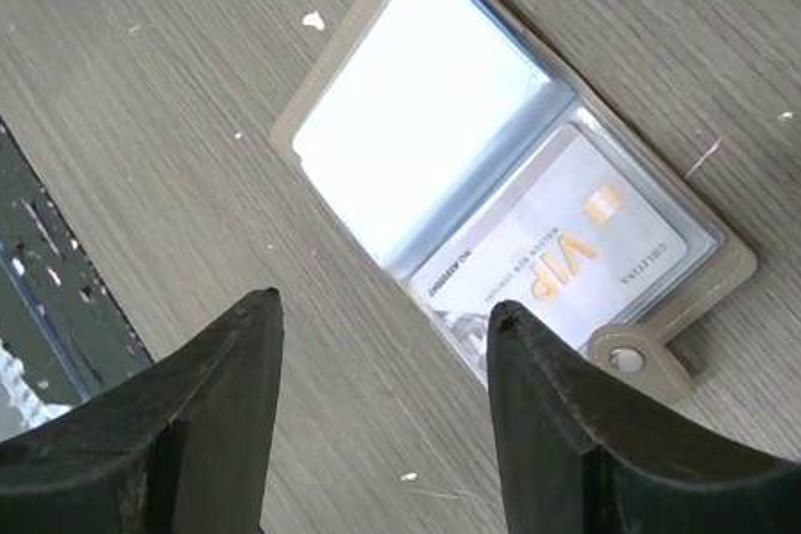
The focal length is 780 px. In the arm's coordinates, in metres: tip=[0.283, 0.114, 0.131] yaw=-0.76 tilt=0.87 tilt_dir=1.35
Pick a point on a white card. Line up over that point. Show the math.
White card: pixel (565, 249)
Where the gripper would land: (570, 232)
Gap right in the image ≈ -0.002 m
Gap up in the image ≈ -0.006 m
Image right, in the arm's axes = (cos(yaw), sin(yaw)) = (cos(-0.76), sin(-0.76)) = (0.725, -0.689)
Image up, in the arm's axes = (-sin(yaw), cos(yaw)) = (0.689, 0.725)
Move = gap right · image right + gap up · image up = -0.002 · (0.725, -0.689) + (-0.006) · (0.689, 0.725) = (-0.006, -0.003) m
New position = tip + move = (0.283, 0.114) + (-0.006, -0.003) = (0.277, 0.111) m
Length of the move = √((-0.006)² + (-0.003)²) = 0.007 m
Lined up to begin with (within 0.02 m)? 0.007 < 0.02, so yes
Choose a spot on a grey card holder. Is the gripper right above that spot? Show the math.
Grey card holder: pixel (481, 172)
Where the gripper would land: (570, 232)
Gap right in the image ≈ -0.031 m
Gap up in the image ≈ 0.017 m
Image right, in the arm's axes = (cos(yaw), sin(yaw)) = (cos(-0.76), sin(-0.76)) = (0.725, -0.689)
Image up, in the arm's axes = (-sin(yaw), cos(yaw)) = (0.689, 0.725)
Move = gap right · image right + gap up · image up = -0.031 · (0.725, -0.689) + 0.017 · (0.689, 0.725) = (-0.011, 0.034) m
New position = tip + move = (0.283, 0.114) + (-0.011, 0.034) = (0.272, 0.148) m
Length of the move = √((-0.011)² + 0.034²) = 0.036 m
Lined up (within 0.02 m)? 0.036 ≥ 0.02, so no
